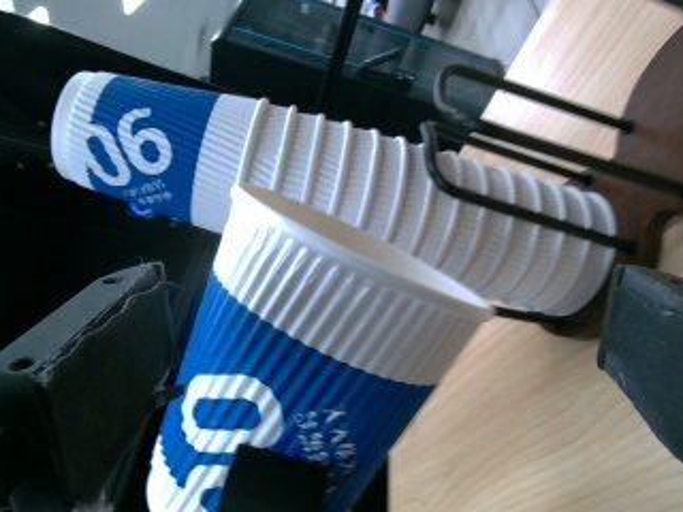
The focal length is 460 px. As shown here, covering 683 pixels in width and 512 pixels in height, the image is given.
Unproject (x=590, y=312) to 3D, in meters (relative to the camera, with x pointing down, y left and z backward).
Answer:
(0.032, -0.141, -0.260)

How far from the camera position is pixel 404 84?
1.512m

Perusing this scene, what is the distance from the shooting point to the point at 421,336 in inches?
4.02

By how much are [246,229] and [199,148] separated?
0.417 feet

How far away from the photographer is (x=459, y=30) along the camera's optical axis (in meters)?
2.853

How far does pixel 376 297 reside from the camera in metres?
0.097

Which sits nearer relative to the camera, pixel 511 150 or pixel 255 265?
pixel 255 265

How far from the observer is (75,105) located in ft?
0.712

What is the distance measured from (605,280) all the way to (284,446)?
216 mm

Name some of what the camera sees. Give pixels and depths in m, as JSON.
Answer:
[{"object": "cup", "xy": [302, 374], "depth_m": 0.103}]

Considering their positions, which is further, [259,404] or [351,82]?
[351,82]

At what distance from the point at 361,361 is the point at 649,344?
0.179 feet

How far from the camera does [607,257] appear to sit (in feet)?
0.814

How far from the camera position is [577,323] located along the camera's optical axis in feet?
0.881

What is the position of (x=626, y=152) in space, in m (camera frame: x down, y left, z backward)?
(-0.059, -0.162, -0.259)

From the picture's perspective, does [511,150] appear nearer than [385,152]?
No

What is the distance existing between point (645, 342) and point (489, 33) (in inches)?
104.04

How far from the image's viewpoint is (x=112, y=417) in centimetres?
7.3
